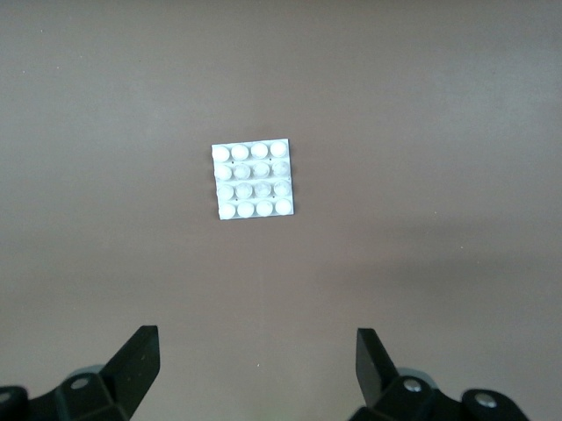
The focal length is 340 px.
Looking at this photo, what's the depth of the spot at <205, 307>?
Answer: 618 mm
Please report the distance between the lens and the spot at <468, 89>.
Answer: 546 mm
How far from the spot at <191, 238> is the spot at <270, 317>?
Answer: 203 mm
closer to camera: the spot at <192, 373> or the spot at <377, 400>?
Answer: the spot at <377, 400>
Estimate the camera's range to the spot at <191, 238>.
Answer: 598 mm
